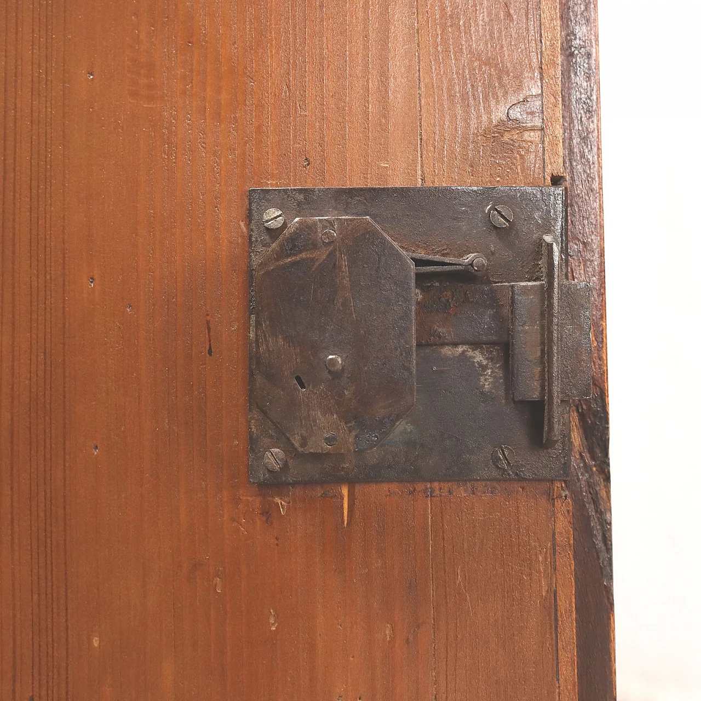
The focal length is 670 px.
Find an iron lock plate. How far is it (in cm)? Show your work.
Pixel: (414, 335)
Edge pixels: (252, 338), (588, 330)
Apparent size = √((588 - 252)² + (338 - 330)²) = 336 px
Real size ≈ 11.7 cm
Depth = focal length · real size / apparent size = 670 · 11.7 / 336 = 23.3 cm
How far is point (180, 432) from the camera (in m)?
0.239
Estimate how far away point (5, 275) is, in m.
0.240
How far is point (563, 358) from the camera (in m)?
0.230
